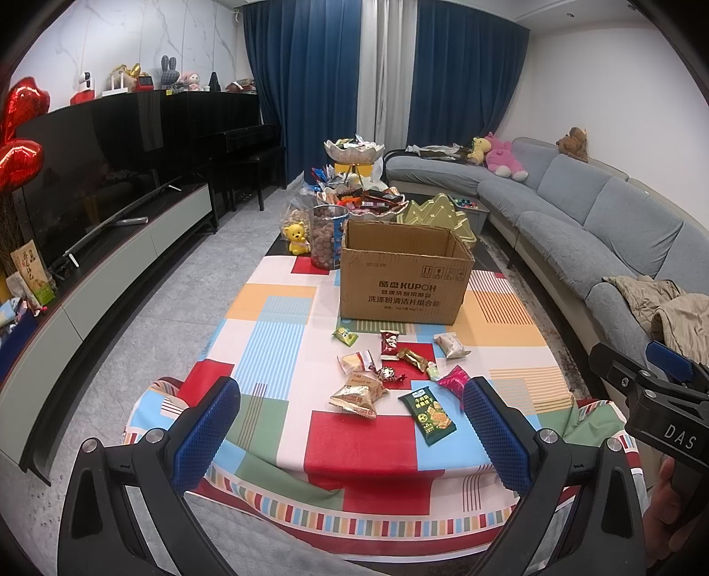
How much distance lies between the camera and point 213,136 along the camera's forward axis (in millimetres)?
1405

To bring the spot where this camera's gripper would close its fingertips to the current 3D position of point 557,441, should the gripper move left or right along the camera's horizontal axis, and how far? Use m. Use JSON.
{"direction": "right", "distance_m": 0.065}

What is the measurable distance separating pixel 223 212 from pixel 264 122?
3.979 feet

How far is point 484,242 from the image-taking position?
1.79 m

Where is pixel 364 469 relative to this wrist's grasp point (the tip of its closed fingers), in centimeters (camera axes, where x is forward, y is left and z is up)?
(17.9, -1.7, -18.6)

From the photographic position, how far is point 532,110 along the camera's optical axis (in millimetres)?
1936

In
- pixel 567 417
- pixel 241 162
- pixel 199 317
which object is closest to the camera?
pixel 567 417

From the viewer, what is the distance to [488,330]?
518 millimetres

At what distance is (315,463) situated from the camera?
1.021 feet

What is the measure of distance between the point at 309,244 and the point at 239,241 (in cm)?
118.1

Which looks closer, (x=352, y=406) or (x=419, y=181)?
(x=352, y=406)

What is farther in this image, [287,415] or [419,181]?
[419,181]

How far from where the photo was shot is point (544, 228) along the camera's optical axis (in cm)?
107.1

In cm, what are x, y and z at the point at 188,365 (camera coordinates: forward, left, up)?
(89.6, 62.9, -24.7)

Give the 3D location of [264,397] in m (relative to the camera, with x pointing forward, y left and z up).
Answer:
(0.387, 0.134, -0.149)

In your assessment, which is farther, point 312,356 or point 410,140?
point 410,140

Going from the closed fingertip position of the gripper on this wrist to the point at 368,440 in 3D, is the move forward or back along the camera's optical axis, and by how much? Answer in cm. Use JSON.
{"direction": "forward", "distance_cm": 21.0}

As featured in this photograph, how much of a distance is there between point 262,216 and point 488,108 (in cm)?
256.8

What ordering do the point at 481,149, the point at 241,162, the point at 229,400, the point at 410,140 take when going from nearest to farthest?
the point at 229,400 → the point at 241,162 → the point at 481,149 → the point at 410,140

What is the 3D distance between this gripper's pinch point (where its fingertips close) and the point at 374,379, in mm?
281

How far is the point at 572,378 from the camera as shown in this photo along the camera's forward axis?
33.39 inches

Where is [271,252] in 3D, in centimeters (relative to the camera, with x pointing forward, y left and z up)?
(74.0, 22.6, 13.8)

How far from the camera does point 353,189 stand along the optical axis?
2.834 feet

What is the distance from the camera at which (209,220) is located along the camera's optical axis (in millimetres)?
1713

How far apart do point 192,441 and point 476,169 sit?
2.57 meters

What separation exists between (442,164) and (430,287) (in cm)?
194.4

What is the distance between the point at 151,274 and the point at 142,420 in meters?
1.20
